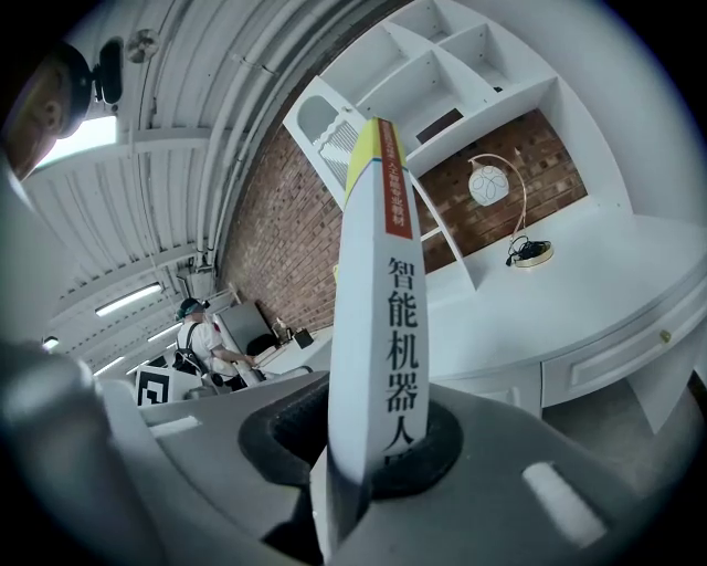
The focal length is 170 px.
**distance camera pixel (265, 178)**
1285 mm

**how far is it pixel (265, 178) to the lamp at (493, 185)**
1671 mm

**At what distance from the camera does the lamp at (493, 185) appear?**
378 mm

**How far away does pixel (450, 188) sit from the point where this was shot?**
672 mm

